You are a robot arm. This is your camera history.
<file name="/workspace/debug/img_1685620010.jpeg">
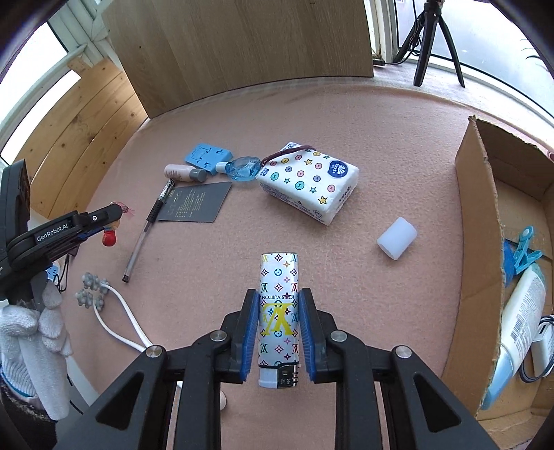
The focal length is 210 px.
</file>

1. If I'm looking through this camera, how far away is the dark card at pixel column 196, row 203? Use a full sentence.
The dark card at pixel column 196, row 203 sits 22.9 centimetres from the camera.
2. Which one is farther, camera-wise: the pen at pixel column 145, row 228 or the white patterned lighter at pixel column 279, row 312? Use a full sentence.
When the pen at pixel column 145, row 228 and the white patterned lighter at pixel column 279, row 312 are compared by camera distance, the farther is the pen.
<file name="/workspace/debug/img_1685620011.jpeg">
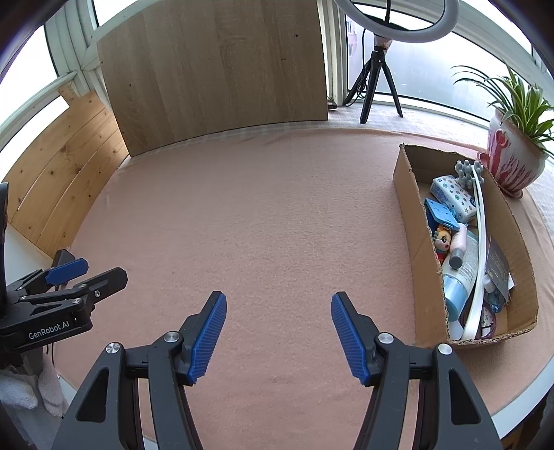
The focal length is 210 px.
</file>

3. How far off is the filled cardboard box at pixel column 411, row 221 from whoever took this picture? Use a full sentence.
The distance between the camera and the filled cardboard box at pixel column 411, row 221 comes out to 21.5 centimetres.
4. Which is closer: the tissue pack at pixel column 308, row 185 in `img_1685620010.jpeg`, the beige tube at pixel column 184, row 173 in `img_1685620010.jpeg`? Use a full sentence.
Of the tissue pack at pixel column 308, row 185 in `img_1685620010.jpeg` and the beige tube at pixel column 184, row 173 in `img_1685620010.jpeg`, nearest the camera position is the tissue pack.
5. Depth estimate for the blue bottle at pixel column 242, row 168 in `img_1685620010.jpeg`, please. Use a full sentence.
The blue bottle at pixel column 242, row 168 in `img_1685620010.jpeg` is at a depth of 21.0 centimetres.
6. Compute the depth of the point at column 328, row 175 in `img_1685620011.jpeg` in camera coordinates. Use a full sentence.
Seen from the camera, the point at column 328, row 175 in `img_1685620011.jpeg` lies at a depth of 31.0 centimetres.
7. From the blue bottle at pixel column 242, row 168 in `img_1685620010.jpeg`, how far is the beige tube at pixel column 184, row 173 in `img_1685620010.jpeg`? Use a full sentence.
The straight-line distance between the blue bottle at pixel column 242, row 168 in `img_1685620010.jpeg` and the beige tube at pixel column 184, row 173 in `img_1685620010.jpeg` is 8.5 centimetres.
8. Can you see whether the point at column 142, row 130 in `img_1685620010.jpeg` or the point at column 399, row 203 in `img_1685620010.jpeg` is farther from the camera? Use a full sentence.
In terms of distance to the camera, between the point at column 142, row 130 in `img_1685620010.jpeg` and the point at column 399, row 203 in `img_1685620010.jpeg` the larger belongs to the point at column 142, row 130 in `img_1685620010.jpeg`.
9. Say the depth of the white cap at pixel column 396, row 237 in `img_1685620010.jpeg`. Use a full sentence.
The white cap at pixel column 396, row 237 in `img_1685620010.jpeg` appears at a camera distance of 14.4 centimetres.
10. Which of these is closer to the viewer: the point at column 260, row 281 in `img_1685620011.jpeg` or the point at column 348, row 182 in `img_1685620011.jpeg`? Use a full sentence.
Of the point at column 260, row 281 in `img_1685620011.jpeg` and the point at column 348, row 182 in `img_1685620011.jpeg`, the lower depth value goes to the point at column 260, row 281 in `img_1685620011.jpeg`.
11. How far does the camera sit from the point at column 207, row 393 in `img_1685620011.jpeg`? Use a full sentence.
The range from the camera to the point at column 207, row 393 in `img_1685620011.jpeg` is 16.9 centimetres.
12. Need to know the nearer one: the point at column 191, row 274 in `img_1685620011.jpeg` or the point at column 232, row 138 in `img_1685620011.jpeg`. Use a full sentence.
Comparing the point at column 191, row 274 in `img_1685620011.jpeg` and the point at column 232, row 138 in `img_1685620011.jpeg`, the smaller distance from the camera belongs to the point at column 191, row 274 in `img_1685620011.jpeg`.
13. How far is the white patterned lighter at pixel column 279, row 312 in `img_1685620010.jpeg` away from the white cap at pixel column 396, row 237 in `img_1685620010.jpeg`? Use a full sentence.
Going straight from the white patterned lighter at pixel column 279, row 312 in `img_1685620010.jpeg` to the white cap at pixel column 396, row 237 in `img_1685620010.jpeg` covers 10.4 centimetres.
